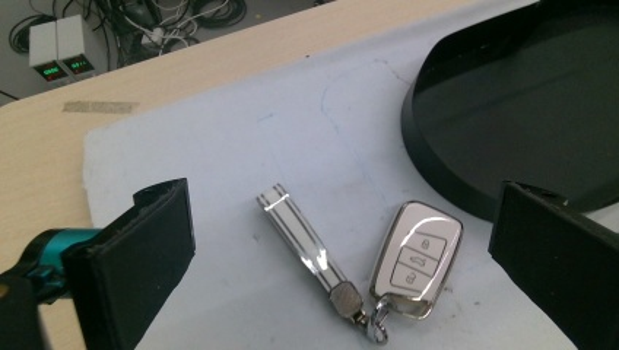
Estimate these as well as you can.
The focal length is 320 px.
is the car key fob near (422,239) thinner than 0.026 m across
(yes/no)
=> No.
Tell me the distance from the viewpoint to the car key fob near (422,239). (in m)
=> Roughly 0.185 m.
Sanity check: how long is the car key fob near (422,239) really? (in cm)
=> Roughly 6.4 cm.
